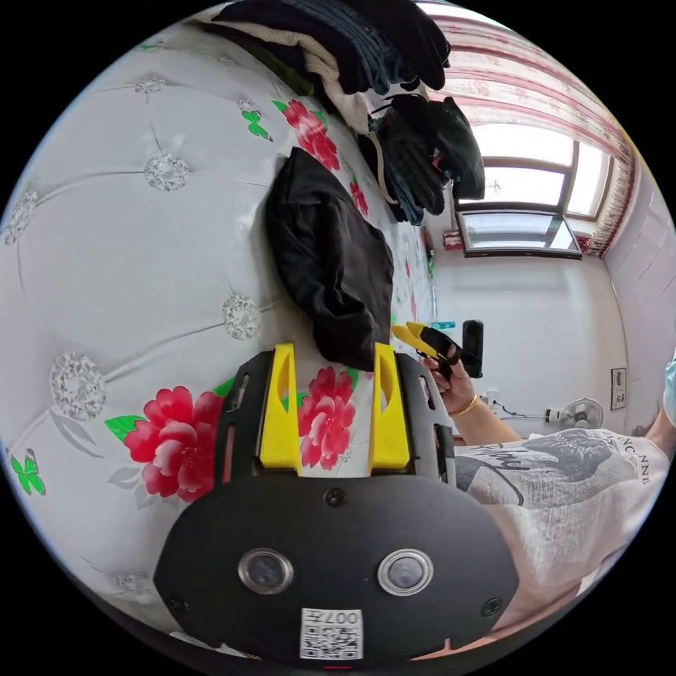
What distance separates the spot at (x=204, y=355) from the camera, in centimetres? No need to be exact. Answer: 12 cm
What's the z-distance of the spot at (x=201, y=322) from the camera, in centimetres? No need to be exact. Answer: 11 cm
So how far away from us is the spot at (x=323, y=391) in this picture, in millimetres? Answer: 235 mm
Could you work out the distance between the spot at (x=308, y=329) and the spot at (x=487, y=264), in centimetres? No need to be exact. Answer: 261 cm
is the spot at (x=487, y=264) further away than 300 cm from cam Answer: no
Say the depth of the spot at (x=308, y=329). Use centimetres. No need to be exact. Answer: 21 cm
